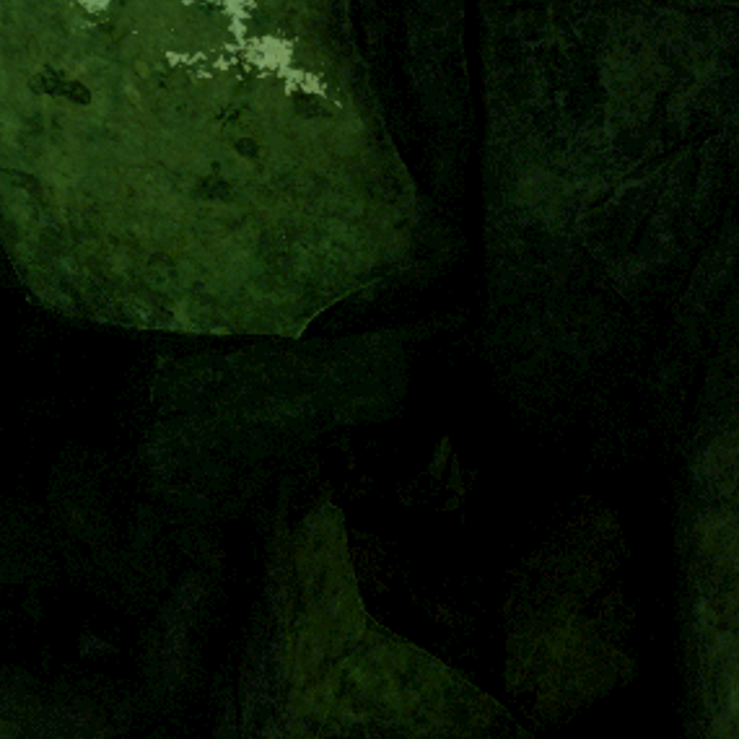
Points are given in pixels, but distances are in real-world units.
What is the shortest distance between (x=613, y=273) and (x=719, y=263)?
0.63 meters

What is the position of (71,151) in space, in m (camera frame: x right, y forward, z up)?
(-1.41, 4.34, 1.06)

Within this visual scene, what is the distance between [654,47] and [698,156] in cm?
63

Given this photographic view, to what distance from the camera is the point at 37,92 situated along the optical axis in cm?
416

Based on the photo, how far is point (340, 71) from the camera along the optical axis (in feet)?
12.8

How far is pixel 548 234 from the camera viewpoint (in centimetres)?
490

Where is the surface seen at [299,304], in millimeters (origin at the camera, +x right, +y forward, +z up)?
(-341, 4597, 347)

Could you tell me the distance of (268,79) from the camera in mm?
3920

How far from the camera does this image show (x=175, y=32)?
12.6ft

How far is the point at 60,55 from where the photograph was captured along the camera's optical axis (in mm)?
4029

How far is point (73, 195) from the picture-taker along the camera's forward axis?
14.8ft

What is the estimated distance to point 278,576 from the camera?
5729mm

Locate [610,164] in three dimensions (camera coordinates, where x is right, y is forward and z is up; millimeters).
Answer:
(1391, 4575, 1163)

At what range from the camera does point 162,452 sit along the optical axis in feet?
20.1

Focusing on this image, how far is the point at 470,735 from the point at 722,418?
2.28 metres
